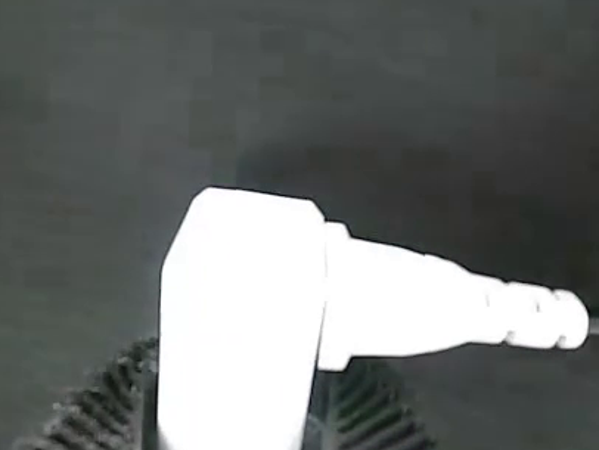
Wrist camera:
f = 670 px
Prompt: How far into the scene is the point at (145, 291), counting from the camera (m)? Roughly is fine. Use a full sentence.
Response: From the viewpoint of this photo, the point at (145, 291) is 0.13 metres away.

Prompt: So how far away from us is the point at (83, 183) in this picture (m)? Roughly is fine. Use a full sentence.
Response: The estimated depth of the point at (83, 183) from the camera is 0.12 metres.

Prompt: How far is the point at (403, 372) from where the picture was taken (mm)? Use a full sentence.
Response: The distance from the camera to the point at (403, 372) is 132 millimetres.

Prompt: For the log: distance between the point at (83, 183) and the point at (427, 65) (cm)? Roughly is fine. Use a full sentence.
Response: The vector from the point at (83, 183) to the point at (427, 65) has a length of 6 centimetres.

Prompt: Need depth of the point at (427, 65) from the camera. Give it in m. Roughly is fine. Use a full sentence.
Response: Along the camera's viewing axis, the point at (427, 65) is 0.11 metres out.

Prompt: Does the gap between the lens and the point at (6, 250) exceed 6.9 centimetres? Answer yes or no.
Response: yes

